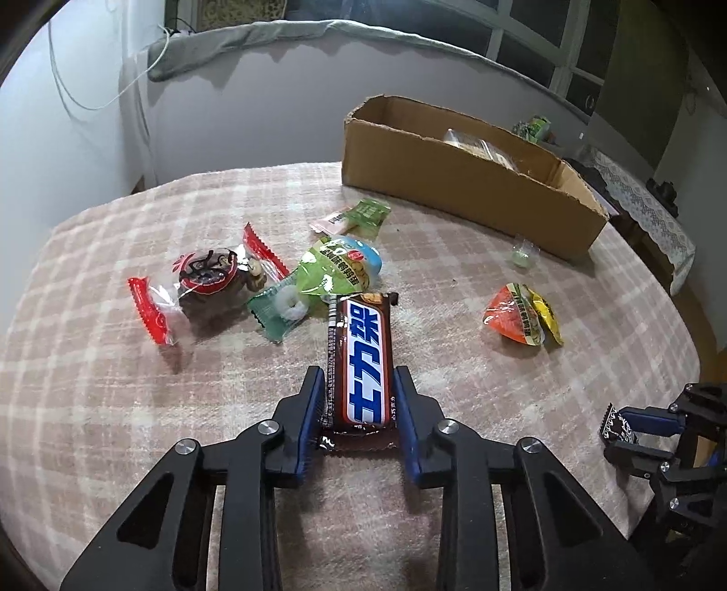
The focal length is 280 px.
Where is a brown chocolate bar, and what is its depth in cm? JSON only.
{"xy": [359, 417], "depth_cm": 9.9}
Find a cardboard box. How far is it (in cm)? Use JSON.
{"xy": [395, 152], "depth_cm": 19.5}
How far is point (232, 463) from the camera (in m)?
0.061
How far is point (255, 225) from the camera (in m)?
0.190
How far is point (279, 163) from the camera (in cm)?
61.9
